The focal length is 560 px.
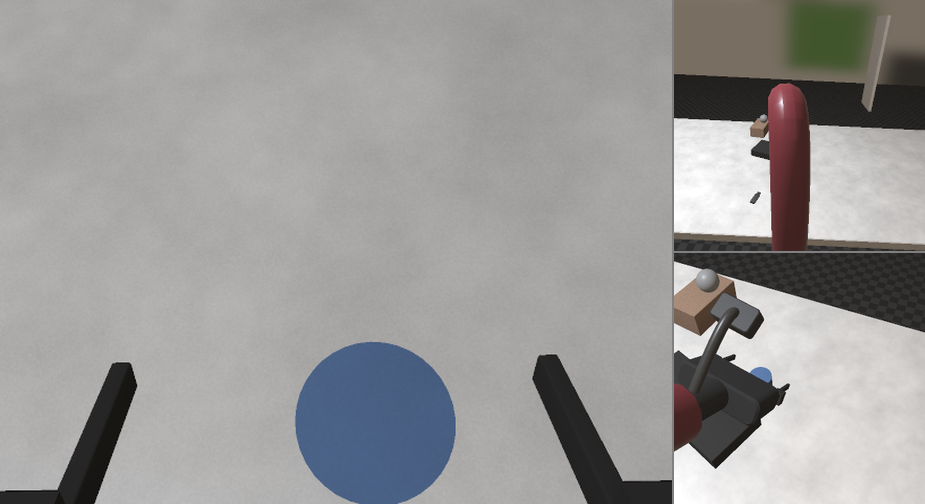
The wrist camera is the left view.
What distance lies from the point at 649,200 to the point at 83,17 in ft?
0.772

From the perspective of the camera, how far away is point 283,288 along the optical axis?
0.186m

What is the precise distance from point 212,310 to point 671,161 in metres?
0.166

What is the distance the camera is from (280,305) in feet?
0.604

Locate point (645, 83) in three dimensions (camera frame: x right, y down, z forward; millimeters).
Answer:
(115, -63, 215)

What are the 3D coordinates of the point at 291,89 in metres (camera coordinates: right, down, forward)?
(-0.017, -0.063, 0.220)

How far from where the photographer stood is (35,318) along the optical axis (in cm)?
18.5

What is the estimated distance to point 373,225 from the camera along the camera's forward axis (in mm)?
195

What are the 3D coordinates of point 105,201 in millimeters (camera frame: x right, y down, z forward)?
(-84, -18, 203)

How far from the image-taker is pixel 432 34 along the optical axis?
22.8cm

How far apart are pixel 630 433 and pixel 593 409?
0.038 feet

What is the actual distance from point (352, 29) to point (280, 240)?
0.320ft

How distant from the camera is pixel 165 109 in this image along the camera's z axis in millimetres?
219

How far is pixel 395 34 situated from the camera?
22.9 centimetres

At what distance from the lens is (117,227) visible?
19.8 centimetres

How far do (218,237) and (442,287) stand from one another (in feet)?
0.256

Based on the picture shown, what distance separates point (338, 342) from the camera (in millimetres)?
178

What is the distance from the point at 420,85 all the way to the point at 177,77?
9.6 centimetres
